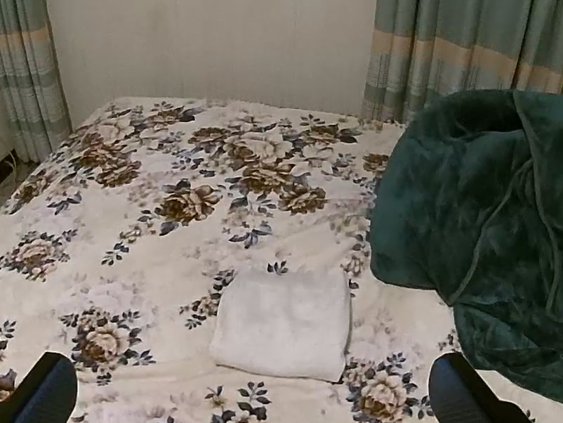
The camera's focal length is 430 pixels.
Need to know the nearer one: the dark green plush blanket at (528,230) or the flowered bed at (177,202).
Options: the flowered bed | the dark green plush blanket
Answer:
the dark green plush blanket
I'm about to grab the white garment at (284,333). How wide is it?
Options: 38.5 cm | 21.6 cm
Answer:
21.6 cm
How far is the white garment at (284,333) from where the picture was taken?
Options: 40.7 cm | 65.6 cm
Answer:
65.6 cm
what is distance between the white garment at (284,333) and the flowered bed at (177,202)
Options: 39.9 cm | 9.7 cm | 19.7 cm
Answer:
39.9 cm
